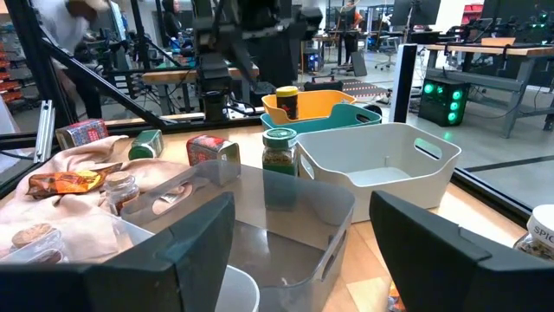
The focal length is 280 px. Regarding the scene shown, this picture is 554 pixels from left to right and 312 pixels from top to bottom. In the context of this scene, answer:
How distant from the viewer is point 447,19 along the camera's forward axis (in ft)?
9.928

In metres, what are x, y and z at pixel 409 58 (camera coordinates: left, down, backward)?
(-0.278, -0.204, -0.584)

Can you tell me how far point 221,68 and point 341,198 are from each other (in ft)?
1.705

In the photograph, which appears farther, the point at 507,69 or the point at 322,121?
the point at 507,69

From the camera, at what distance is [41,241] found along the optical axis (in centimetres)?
27.6

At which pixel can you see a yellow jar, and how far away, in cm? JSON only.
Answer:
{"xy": [287, 102], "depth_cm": 63.9}

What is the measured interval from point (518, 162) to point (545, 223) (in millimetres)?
2929

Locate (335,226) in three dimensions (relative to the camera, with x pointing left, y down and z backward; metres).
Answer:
(-0.062, 0.075, -0.296)

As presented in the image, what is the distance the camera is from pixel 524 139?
2.827 m

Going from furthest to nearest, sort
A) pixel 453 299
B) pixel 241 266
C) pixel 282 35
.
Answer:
1. pixel 282 35
2. pixel 241 266
3. pixel 453 299

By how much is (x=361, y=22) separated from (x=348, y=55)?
1.636 feet

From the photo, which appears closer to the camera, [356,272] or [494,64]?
[356,272]

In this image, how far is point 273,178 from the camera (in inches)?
12.73

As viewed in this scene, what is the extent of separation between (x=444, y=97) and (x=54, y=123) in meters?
3.547

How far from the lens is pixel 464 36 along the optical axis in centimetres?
278.4

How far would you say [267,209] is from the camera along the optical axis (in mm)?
345

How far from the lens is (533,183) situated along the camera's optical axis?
2.072 meters

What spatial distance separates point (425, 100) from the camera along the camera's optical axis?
11.242 feet
